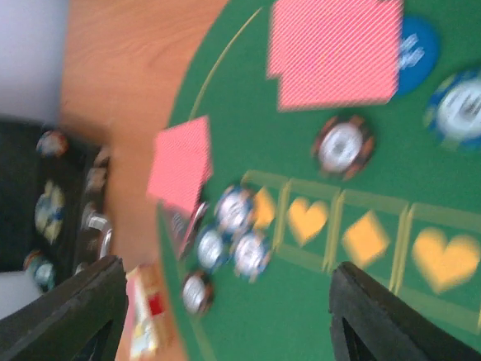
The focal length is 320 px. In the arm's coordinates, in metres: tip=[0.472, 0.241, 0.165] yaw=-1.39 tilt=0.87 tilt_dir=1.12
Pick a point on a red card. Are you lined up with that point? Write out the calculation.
Red card: pixel (351, 68)
Where the gripper would land if it went straight down: (398, 221)
Gap right in the picture: about -0.029 m
Gap up in the picture: about 0.103 m
Picture right, in the arm's axes = (cos(yaw), sin(yaw)) = (cos(-1.39), sin(-1.39)) = (0.180, -0.984)
Picture up, in the arm's axes = (-sin(yaw), cos(yaw)) = (0.984, 0.180)
Move = gap right * picture right + gap up * picture up = -0.029 * (0.180, -0.984) + 0.103 * (0.984, 0.180) = (0.096, 0.047) m
Goal = tip + move = (0.472, 0.241) + (0.096, 0.047) = (0.568, 0.288) m
Distance to move = sqrt(0.096^2 + 0.047^2) = 0.107 m
Lined up (within 0.02 m)? 0.107 >= 0.02, so no
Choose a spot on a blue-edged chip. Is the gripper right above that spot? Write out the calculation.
Blue-edged chip: pixel (459, 109)
Where the gripper would land if it went straight down: (398, 221)
Gap right in the picture: about 0.034 m
Gap up in the picture: about 0.065 m
Picture right, in the arm's axes = (cos(yaw), sin(yaw)) = (cos(-1.39), sin(-1.39)) = (0.180, -0.984)
Picture up, in the arm's axes = (-sin(yaw), cos(yaw)) = (0.984, 0.180)
Move = gap right * picture right + gap up * picture up = 0.034 * (0.180, -0.984) + 0.065 * (0.984, 0.180) = (0.070, -0.022) m
Goal = tip + move = (0.472, 0.241) + (0.070, -0.022) = (0.542, 0.219) m
Distance to move = sqrt(0.070^2 + (-0.022)^2) = 0.073 m
Lined up (within 0.02 m)? 0.073 >= 0.02, so no
